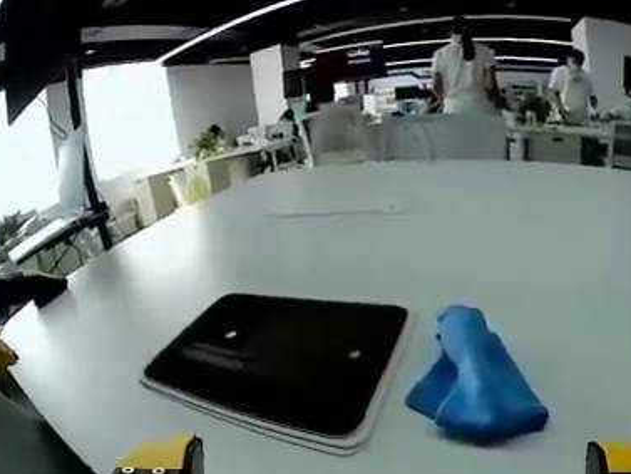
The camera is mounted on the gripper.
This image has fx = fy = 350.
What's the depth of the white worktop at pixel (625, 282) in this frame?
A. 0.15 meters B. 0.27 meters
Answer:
B
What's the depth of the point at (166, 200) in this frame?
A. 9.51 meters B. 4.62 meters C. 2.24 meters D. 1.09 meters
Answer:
B
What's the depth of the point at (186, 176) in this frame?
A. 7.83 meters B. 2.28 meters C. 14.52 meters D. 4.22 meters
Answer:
D
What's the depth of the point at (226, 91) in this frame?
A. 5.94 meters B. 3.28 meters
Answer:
A
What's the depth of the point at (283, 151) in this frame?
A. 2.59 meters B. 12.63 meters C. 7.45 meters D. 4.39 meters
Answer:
D
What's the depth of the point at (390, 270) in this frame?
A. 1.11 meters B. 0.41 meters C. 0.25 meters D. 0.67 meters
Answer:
B
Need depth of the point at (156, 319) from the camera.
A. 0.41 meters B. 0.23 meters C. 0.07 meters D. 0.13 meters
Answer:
A
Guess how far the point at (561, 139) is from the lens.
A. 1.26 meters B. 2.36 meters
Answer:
B
